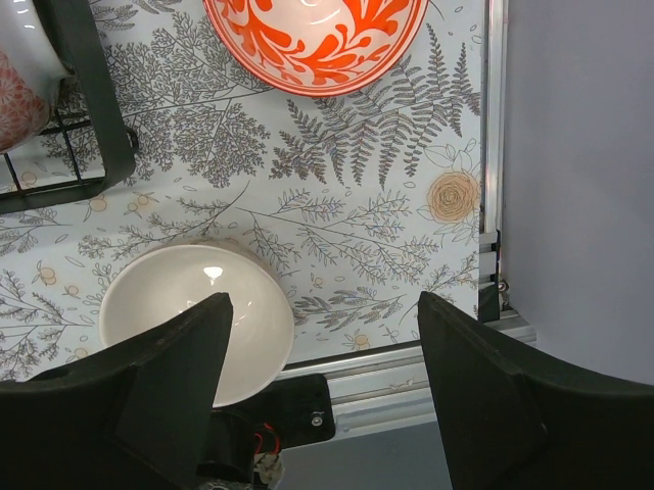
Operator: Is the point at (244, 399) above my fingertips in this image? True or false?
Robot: False
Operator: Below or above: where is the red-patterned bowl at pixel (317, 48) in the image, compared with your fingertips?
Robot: Above
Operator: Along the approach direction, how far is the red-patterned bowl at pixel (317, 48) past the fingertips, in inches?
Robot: 6.5 in
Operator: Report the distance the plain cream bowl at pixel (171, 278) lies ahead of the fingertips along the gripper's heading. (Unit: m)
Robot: 0.094 m
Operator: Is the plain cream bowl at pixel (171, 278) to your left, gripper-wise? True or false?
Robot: True
